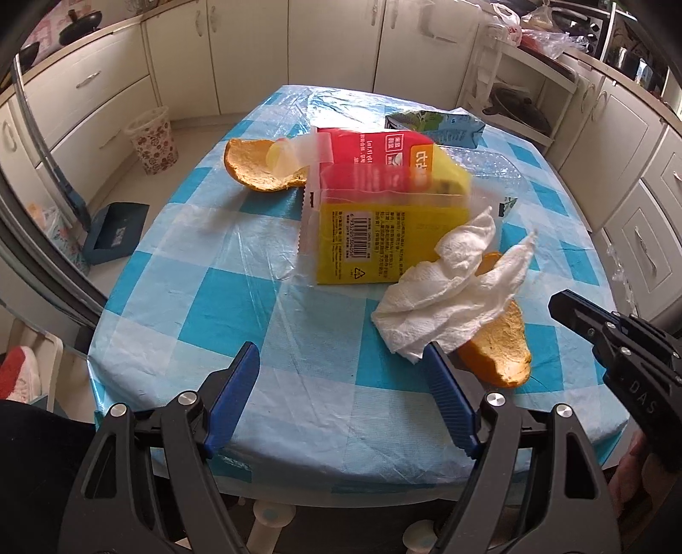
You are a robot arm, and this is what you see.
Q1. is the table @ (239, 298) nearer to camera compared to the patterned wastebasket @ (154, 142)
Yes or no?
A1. Yes

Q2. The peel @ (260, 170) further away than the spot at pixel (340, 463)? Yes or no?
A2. Yes

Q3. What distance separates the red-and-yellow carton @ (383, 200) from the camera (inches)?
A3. 6.2 in

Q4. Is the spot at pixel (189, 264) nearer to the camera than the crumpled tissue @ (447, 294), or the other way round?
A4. The crumpled tissue @ (447, 294)

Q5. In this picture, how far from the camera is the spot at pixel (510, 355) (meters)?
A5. 0.125 m

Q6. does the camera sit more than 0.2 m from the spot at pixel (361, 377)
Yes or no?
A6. No

